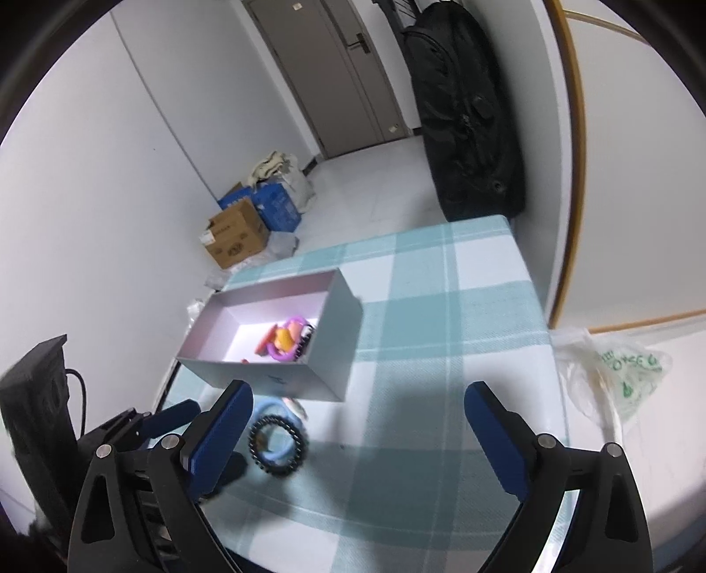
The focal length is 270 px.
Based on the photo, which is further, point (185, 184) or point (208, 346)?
point (185, 184)

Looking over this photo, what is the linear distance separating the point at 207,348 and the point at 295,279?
14.5 cm

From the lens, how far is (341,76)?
1.691 m

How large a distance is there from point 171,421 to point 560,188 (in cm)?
46.5

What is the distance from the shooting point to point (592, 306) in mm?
356

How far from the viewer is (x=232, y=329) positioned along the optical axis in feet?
1.070

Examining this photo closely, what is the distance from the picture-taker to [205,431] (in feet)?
0.230

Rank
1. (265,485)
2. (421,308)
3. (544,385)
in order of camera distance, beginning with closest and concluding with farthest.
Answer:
1. (544,385)
2. (265,485)
3. (421,308)

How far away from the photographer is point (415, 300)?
0.260 metres

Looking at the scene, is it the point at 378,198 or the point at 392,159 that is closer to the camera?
the point at 378,198

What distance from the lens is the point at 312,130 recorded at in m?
2.127

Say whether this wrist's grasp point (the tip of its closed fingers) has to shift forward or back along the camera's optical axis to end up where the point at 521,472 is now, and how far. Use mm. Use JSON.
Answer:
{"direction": "back", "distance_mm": 73}

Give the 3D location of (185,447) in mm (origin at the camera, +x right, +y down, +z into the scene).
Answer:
(-52, 43, 62)

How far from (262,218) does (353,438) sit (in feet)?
4.316

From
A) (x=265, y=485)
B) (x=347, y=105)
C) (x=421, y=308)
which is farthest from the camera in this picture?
(x=347, y=105)

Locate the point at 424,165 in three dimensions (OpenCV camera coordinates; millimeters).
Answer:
(405, -881, 1512)

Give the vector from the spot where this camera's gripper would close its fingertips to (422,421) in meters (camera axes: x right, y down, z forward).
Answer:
(0.044, 0.046, 0.050)

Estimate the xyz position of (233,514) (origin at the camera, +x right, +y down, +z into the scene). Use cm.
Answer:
(-11.0, 18.1, 16.5)

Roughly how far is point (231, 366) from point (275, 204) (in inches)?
50.67

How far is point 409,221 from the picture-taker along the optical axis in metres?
1.135

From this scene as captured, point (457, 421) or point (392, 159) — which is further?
point (392, 159)

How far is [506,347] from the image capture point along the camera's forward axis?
0.188 metres

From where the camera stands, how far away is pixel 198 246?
3.727ft

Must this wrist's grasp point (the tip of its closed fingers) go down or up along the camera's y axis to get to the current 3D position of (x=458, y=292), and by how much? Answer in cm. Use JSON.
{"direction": "up", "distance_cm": 4.9}

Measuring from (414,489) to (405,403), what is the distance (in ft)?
0.219

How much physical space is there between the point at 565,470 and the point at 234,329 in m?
0.357

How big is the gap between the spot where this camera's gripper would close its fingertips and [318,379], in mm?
68
